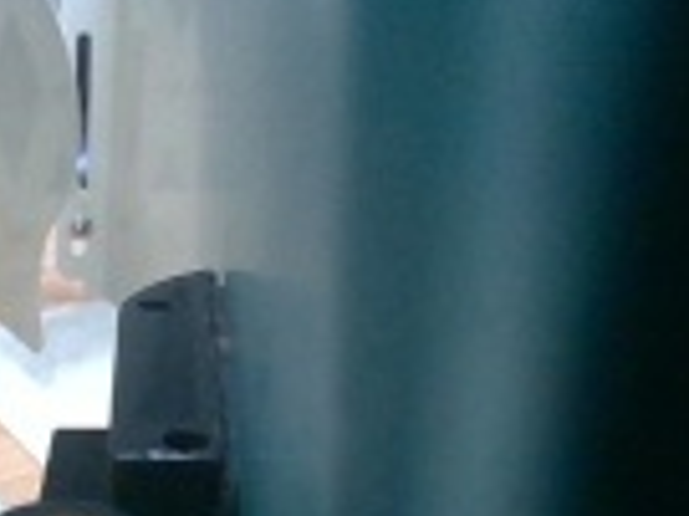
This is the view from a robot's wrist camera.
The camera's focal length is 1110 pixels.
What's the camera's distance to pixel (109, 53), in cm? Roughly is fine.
43
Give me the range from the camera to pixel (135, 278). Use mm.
450
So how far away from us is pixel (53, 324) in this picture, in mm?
445
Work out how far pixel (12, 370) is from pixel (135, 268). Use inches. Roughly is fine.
3
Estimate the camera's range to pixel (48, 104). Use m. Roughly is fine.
0.34
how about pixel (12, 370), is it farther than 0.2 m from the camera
yes
